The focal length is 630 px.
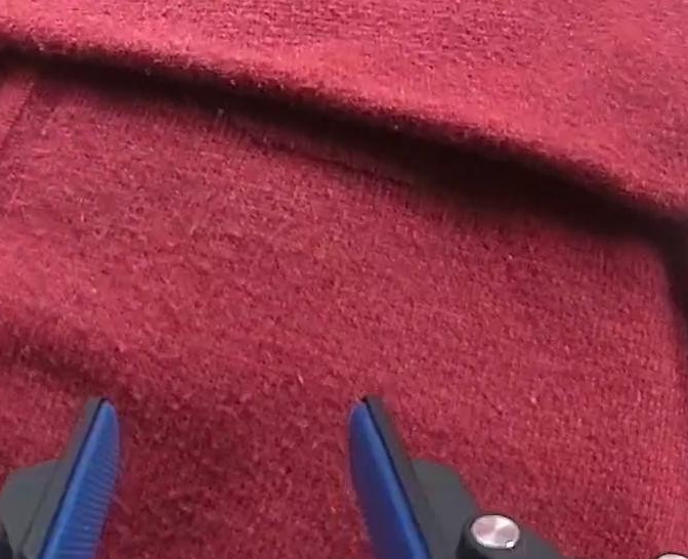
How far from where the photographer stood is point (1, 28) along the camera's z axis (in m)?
0.168

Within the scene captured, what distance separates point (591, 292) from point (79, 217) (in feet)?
0.452

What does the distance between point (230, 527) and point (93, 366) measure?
0.051 m

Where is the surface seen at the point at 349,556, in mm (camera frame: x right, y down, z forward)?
(3, 64, 135)

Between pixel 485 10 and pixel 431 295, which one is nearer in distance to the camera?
pixel 431 295

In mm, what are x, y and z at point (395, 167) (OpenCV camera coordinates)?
(14, -30, 165)

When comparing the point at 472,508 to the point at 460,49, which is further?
the point at 460,49

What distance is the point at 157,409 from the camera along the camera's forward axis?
14.1cm

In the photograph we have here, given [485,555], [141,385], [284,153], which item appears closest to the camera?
[485,555]

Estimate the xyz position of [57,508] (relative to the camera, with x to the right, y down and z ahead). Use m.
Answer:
(-0.040, 0.034, 0.080)

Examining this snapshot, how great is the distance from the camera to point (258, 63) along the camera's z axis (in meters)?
0.165

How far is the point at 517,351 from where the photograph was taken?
15.2 cm

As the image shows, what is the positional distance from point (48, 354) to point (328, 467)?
0.073 m

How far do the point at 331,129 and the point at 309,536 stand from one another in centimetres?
10.4

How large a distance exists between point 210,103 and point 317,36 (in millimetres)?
38

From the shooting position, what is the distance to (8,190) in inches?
6.18

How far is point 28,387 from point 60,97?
0.285 feet

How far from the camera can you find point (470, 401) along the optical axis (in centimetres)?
14.7

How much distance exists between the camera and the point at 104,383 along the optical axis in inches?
5.54

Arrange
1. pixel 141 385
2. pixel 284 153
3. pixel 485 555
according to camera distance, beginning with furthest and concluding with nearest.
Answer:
pixel 284 153
pixel 141 385
pixel 485 555

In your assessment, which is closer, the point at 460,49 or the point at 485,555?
the point at 485,555

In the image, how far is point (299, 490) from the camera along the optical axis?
0.139 metres

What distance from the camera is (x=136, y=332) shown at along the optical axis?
0.478 ft
